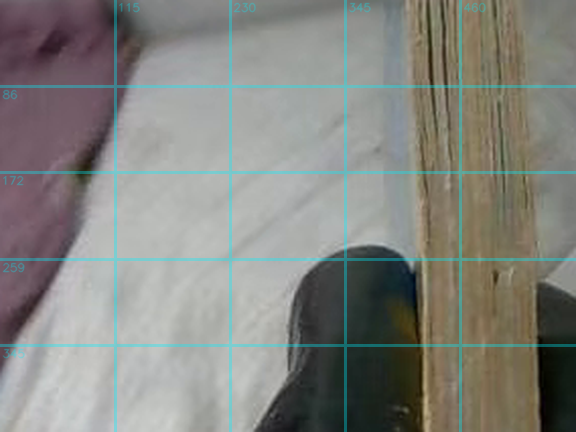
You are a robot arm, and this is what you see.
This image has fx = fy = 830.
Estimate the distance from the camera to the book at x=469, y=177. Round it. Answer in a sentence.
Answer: Its depth is about 0.07 m.
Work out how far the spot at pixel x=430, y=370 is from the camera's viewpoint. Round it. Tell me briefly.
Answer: Maybe 0.07 m.
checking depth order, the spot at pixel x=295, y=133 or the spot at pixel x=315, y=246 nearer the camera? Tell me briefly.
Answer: The spot at pixel x=315, y=246, I think.
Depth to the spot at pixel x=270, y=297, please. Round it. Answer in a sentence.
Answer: That's 0.75 m.
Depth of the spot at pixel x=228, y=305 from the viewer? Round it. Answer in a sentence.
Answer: I'd estimate 0.75 m.
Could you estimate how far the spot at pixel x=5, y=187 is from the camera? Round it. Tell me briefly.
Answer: About 0.99 m.
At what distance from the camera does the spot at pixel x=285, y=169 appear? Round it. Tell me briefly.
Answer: Somewhere near 0.95 m.
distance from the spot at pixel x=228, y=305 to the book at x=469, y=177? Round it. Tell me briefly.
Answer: Somewhere around 0.68 m.
